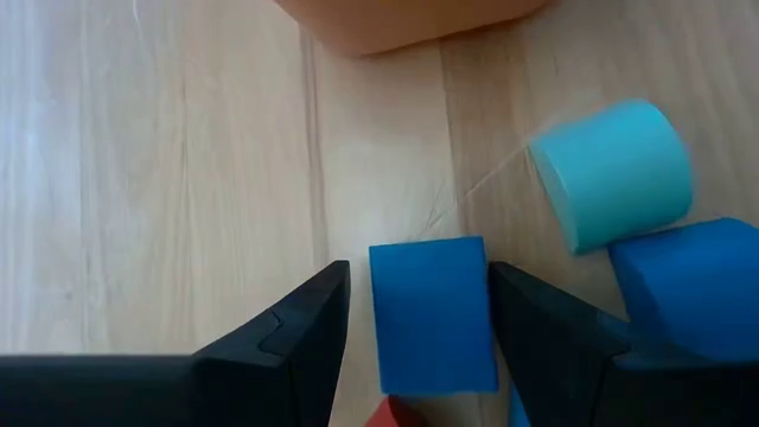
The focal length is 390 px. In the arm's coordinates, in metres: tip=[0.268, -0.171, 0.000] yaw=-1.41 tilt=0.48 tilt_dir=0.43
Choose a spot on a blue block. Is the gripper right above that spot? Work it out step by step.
Blue block: pixel (432, 311)
Spot straight below the gripper: (417, 284)
Gap right in the image ≈ 0.004 m
Gap up in the image ≈ -0.007 m
Image right, in the arm's axes = (cos(yaw), sin(yaw)) = (cos(-1.41), sin(-1.41)) = (0.160, -0.987)
Image up, in the arm's axes = (-sin(yaw), cos(yaw)) = (0.987, 0.160)
Move = gap right × image right + gap up × image up = 0.004 × (0.160, -0.987) + (-0.007) × (0.987, 0.160) = (-0.006, -0.005) m
Target = tip + move = (0.268, -0.171) + (-0.006, -0.005) = (0.262, -0.176) m
Distance to move = √((-0.006)² + (-0.005)²) = 0.008 m
Lined up (within 0.02 m)? 0.008 < 0.02, so yes
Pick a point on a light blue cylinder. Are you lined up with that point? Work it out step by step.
Light blue cylinder: pixel (612, 174)
Spot straight below the gripper: (417, 284)
Gap right in the image ≈ 0.050 m
Gap up in the image ≈ 0.028 m
Image right, in the arm's axes = (cos(yaw), sin(yaw)) = (cos(-1.41), sin(-1.41)) = (0.160, -0.987)
Image up, in the arm's axes = (-sin(yaw), cos(yaw)) = (0.987, 0.160)
Move = gap right × image right + gap up × image up = 0.050 × (0.160, -0.987) + 0.028 × (0.987, 0.160) = (0.036, -0.045) m
Target = tip + move = (0.268, -0.171) + (0.036, -0.045) = (0.304, -0.216) m
Distance to move = √(0.036² + (-0.045)²) = 0.058 m
Lined up (within 0.02 m)? 0.058 ≥ 0.02, so no
